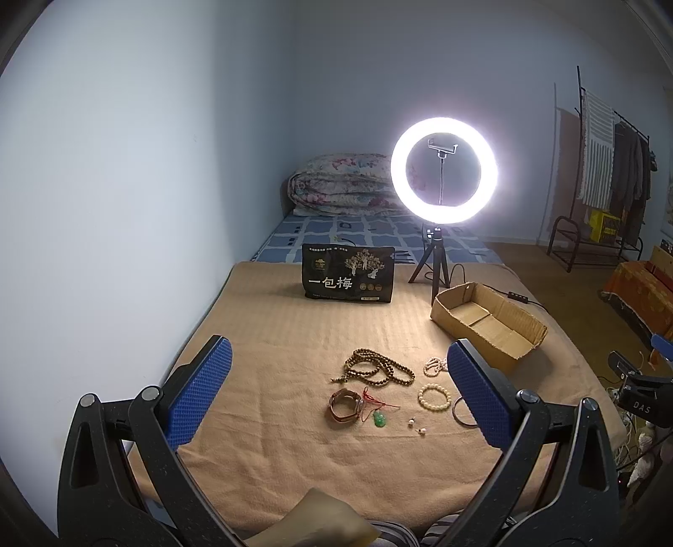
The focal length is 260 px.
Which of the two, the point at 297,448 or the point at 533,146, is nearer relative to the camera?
the point at 297,448

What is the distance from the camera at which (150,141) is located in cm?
36.2

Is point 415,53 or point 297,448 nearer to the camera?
point 297,448

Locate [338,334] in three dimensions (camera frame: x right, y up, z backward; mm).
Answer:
(2, -153, -561)

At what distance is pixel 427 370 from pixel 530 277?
1.508m

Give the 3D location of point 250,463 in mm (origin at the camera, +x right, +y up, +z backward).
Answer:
(-131, -296, -289)

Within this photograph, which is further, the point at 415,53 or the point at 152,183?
the point at 415,53

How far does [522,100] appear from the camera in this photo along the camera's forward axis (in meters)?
1.338

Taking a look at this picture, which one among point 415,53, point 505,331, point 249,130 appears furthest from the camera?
point 415,53

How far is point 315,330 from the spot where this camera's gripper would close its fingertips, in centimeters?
46.0

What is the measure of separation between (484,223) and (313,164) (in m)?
1.479

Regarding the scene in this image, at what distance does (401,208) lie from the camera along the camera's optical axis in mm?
1391

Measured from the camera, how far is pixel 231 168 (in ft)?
2.443

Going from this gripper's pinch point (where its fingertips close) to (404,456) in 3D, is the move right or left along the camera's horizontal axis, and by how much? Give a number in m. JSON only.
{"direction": "right", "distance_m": 0.100}

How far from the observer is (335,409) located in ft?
1.280

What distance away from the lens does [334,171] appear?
4.225 ft

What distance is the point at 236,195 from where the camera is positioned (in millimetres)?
801

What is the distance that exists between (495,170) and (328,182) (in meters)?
0.940

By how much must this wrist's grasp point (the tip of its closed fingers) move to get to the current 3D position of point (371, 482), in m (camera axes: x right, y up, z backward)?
(0.047, -0.271, -0.138)

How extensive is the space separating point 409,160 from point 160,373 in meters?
0.732

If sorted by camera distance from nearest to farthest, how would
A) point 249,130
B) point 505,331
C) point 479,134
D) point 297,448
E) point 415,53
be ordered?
point 297,448 < point 479,134 < point 505,331 < point 249,130 < point 415,53

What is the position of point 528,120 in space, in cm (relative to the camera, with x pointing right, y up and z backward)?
(152.9, 117.0, -140.9)

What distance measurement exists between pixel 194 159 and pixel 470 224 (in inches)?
78.30

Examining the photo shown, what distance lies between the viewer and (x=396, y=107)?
59.09 inches

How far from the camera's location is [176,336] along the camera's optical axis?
48.4 cm

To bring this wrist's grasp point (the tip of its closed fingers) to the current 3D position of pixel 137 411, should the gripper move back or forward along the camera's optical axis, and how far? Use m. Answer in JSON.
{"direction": "back", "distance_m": 0.077}

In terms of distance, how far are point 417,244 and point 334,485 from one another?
943mm
